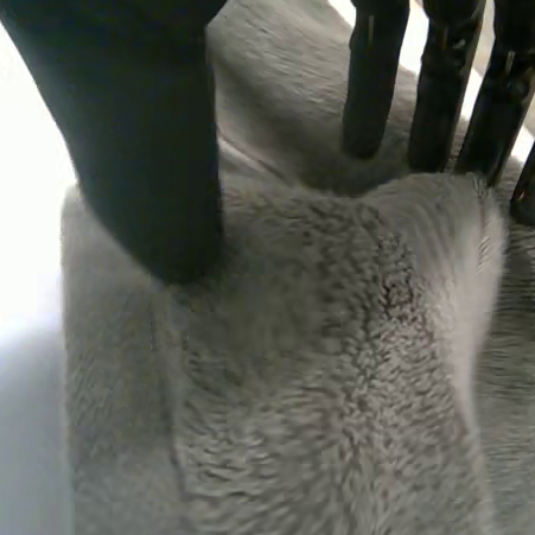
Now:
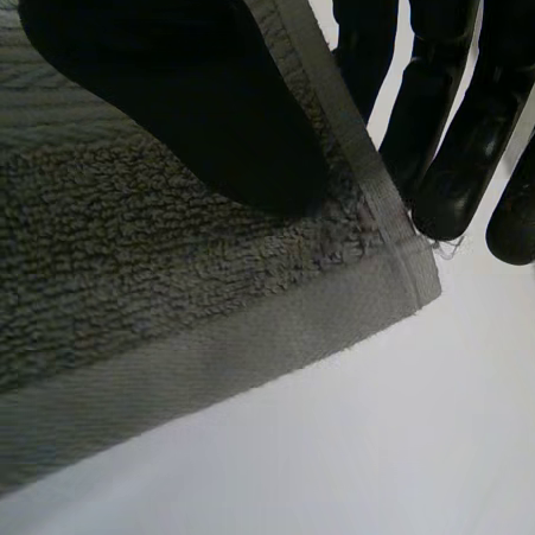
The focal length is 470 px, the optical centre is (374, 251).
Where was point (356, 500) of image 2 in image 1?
out of view
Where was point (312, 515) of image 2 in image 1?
out of view
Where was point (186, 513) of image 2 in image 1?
out of view
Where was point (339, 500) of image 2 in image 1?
out of view
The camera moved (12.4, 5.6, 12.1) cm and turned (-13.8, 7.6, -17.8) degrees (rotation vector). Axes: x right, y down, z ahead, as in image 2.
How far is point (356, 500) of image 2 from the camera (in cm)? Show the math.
Match in image 1: out of view, so can't triangulate
Depth ≈ 23.0 cm
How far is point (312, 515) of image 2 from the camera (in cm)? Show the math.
Match in image 1: out of view, so can't triangulate
Depth ≈ 20.5 cm
